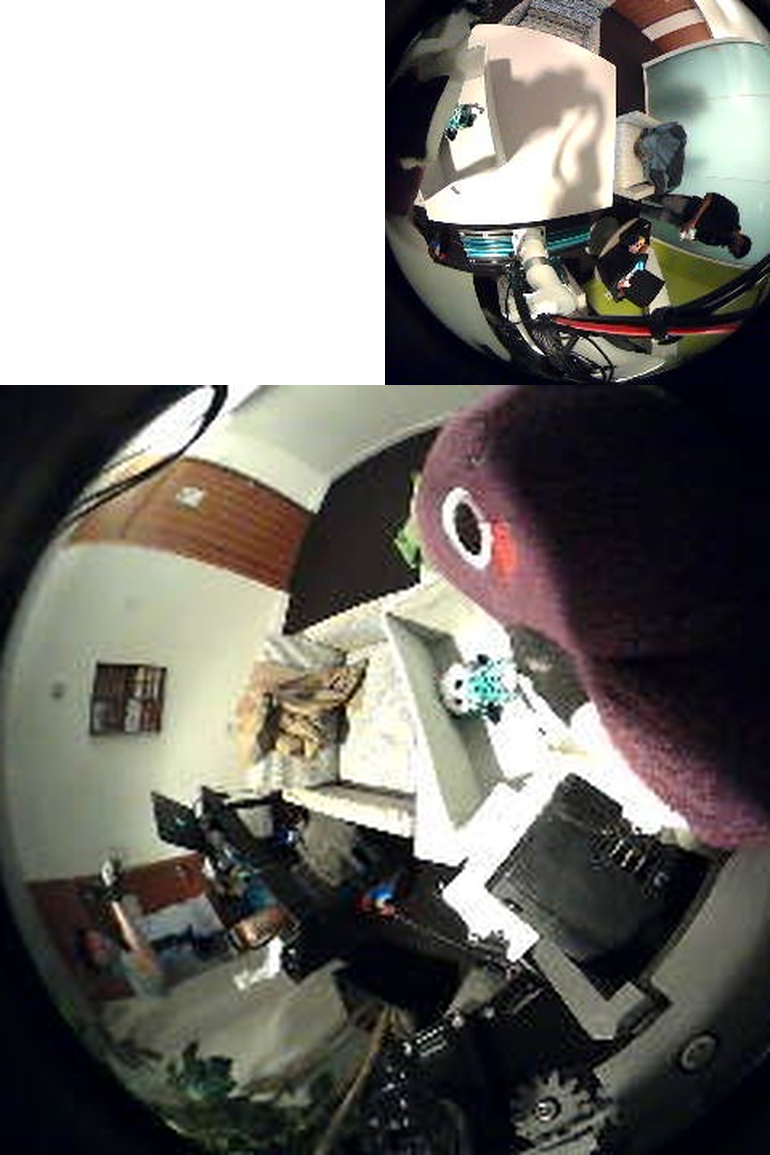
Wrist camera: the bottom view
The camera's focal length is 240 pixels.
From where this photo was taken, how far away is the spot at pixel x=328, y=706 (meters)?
~0.918 meters
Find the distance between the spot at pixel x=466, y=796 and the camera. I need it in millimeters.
~330 millimeters
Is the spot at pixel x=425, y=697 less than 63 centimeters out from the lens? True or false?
True
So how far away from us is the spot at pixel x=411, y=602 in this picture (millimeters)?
~298 millimeters
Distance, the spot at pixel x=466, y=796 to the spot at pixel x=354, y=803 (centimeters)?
~55.0 centimeters
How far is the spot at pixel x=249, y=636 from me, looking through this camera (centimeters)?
~205.0 centimeters
